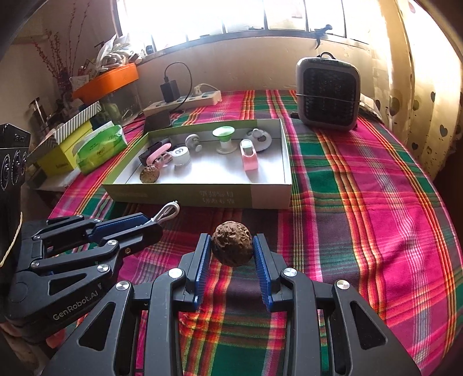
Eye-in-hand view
Could a parallel gripper set to 4cm close around the walnut at [232, 240]?

yes

Depth reading at the plaid cloth at [365, 219]?

14.9cm

How far apart, point to point, are the box at [229, 188] and the plaid cloth at [365, 219]?

15.0cm

